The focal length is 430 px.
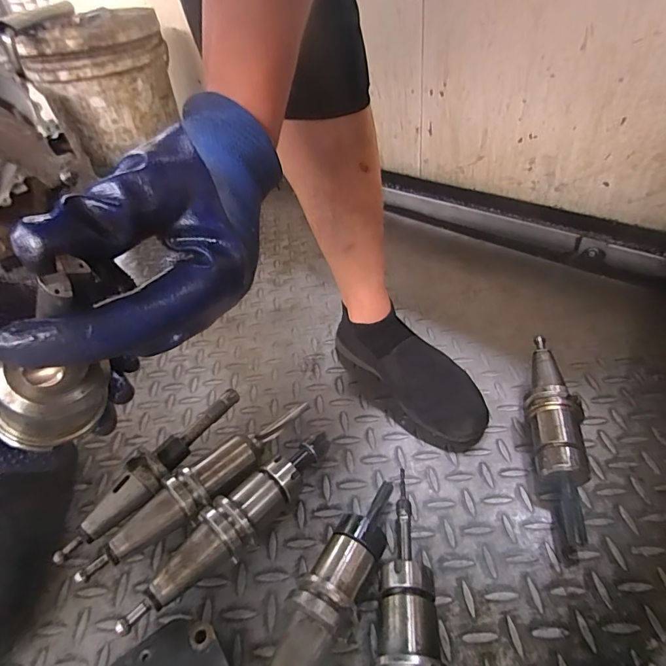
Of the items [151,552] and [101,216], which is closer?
[101,216]

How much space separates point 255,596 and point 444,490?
0.220 m

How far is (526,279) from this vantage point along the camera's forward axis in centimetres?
72.9

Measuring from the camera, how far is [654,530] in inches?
16.65

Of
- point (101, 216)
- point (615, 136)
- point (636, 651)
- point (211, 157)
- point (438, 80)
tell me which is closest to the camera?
point (101, 216)

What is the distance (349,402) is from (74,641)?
36.7 centimetres

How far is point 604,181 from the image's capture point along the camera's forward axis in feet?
2.179

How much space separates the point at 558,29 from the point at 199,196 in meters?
0.646

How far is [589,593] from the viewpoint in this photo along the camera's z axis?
388 mm

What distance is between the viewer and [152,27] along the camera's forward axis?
937mm

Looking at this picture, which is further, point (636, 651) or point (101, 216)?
point (636, 651)

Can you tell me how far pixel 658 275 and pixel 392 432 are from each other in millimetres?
503

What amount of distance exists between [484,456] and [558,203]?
472mm

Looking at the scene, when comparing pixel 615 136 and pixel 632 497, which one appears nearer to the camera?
pixel 632 497

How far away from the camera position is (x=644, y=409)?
0.525m

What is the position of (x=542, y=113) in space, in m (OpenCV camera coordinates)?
(0.320, -0.336, 0.664)

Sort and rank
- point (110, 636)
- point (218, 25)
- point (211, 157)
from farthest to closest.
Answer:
point (110, 636) → point (218, 25) → point (211, 157)

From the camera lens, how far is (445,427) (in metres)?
0.503

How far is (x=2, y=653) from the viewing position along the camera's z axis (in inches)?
15.00

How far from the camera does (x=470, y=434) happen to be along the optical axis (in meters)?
0.505

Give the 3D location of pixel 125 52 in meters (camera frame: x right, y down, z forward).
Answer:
(-0.422, -0.573, 0.883)

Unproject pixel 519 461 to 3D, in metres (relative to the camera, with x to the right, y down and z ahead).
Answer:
(0.211, 0.145, 0.489)

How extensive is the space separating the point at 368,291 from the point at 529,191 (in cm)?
41.3
